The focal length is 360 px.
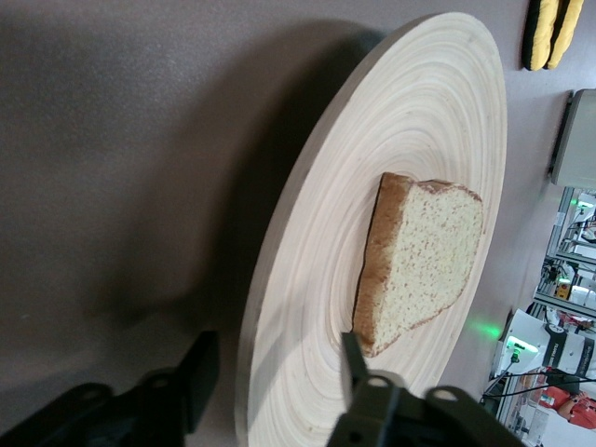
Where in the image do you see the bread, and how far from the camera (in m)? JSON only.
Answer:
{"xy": [424, 250], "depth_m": 0.250}

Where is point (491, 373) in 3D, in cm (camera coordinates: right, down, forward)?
(58.9, 45.4, 110.9)

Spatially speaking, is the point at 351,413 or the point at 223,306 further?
the point at 223,306

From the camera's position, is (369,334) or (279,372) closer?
(279,372)

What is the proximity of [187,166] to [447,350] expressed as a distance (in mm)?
309

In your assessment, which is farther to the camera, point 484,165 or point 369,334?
point 484,165

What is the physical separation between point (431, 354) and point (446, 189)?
0.534ft

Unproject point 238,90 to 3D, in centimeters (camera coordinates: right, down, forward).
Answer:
(-2.5, -5.5, 14.5)

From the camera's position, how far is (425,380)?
326 millimetres

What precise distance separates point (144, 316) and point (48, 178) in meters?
0.061

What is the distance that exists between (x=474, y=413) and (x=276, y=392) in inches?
3.48

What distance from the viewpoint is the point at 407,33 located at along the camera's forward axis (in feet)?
0.476

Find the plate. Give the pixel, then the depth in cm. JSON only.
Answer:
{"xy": [438, 112], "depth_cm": 22.9}

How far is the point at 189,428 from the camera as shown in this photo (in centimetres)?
12.4

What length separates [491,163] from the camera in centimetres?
30.8

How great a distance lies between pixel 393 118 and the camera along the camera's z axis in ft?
0.630

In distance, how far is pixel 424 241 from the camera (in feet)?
0.806

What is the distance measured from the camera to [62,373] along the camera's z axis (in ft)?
0.390

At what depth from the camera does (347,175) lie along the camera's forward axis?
176 millimetres
